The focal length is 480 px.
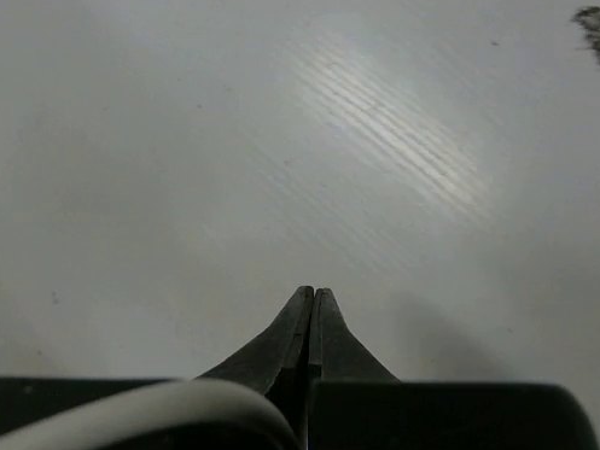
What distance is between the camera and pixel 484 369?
205 millimetres

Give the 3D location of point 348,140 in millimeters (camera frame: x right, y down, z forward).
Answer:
(24, -42, 235)

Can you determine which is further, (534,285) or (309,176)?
(309,176)

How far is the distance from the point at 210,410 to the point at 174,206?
248 millimetres

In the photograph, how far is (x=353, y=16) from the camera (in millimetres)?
236

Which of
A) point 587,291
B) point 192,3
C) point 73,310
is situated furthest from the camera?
point 73,310

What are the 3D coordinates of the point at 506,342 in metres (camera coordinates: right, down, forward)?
(0.091, 0.052, 0.202)

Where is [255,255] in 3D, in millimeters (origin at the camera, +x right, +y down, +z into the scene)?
(-23, 16, 256)

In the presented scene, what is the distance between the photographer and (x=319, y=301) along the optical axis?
12.9 cm

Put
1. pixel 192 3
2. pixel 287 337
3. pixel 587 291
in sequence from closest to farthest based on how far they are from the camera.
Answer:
pixel 287 337 < pixel 587 291 < pixel 192 3

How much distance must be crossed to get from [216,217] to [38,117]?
15.7 cm

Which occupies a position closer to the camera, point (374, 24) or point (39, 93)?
point (374, 24)

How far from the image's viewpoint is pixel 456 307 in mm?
211

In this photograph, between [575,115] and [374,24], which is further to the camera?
[374,24]

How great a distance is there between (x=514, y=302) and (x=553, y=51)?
0.11m

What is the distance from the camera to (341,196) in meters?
0.24

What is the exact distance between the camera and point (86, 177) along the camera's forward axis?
0.31 metres

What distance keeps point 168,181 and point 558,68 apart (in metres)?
0.21

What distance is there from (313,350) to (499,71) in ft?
0.56

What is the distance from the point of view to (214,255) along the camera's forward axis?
10.48 inches

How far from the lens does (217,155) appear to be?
0.876ft

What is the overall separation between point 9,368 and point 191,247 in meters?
0.17

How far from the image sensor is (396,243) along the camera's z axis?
22.4 centimetres
